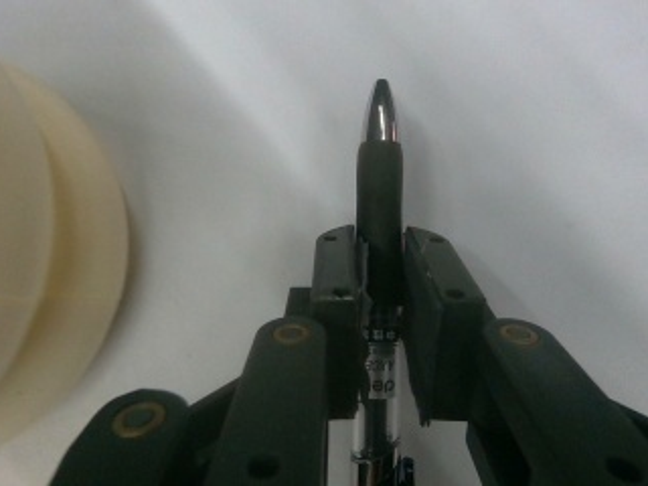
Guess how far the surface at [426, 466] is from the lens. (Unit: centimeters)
11.6 cm
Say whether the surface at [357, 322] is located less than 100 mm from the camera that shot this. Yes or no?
yes
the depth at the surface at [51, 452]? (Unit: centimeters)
11.7 cm
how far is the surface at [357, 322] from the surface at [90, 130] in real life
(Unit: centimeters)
10.2 cm
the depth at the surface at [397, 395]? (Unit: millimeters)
88 mm
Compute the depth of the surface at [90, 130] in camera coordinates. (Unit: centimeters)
12.9 cm
